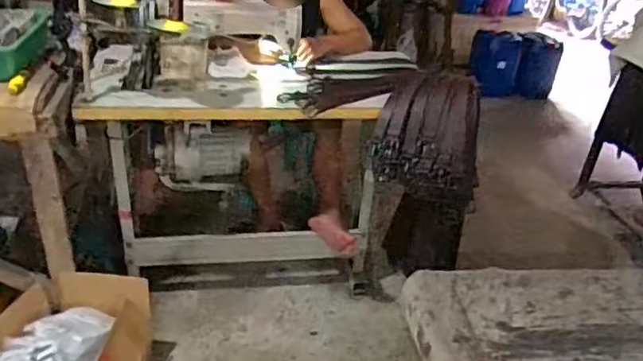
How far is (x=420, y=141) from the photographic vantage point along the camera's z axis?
1.682 m

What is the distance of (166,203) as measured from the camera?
199.4 centimetres

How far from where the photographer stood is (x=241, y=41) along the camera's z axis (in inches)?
72.06

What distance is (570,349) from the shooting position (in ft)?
2.923

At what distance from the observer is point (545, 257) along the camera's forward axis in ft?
8.378

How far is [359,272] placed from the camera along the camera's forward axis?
2.170 m

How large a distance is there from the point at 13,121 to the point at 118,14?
36.7 cm

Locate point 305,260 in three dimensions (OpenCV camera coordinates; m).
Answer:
(-0.063, 0.307, 2.275)

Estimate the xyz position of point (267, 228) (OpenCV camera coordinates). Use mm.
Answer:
(-208, 186, 2293)

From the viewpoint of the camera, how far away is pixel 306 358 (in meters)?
1.901

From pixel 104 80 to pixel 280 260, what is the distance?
3.057ft

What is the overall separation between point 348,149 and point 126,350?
1.024 m

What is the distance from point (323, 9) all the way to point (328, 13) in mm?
23

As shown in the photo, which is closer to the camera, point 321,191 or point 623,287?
point 623,287

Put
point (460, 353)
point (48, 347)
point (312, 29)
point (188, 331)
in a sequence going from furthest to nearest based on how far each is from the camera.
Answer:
1. point (312, 29)
2. point (188, 331)
3. point (48, 347)
4. point (460, 353)

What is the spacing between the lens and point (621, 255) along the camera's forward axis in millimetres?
2401

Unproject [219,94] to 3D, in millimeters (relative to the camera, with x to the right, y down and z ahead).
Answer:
(-296, -250, 1717)

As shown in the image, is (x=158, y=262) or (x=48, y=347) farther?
(x=158, y=262)

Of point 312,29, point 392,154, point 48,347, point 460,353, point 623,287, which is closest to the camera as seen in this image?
point 460,353

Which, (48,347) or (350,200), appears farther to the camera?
(350,200)

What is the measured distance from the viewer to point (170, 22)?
1429 mm

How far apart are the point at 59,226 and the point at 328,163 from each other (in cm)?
95.9

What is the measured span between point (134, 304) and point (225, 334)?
41.4cm
